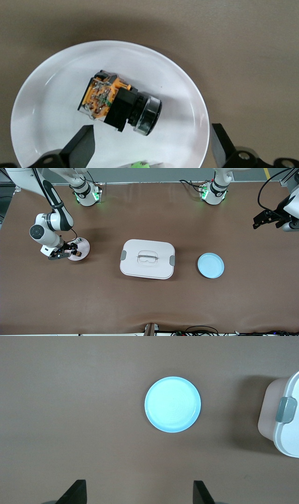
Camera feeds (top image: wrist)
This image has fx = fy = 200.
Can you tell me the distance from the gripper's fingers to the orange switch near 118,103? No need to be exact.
0.03 m
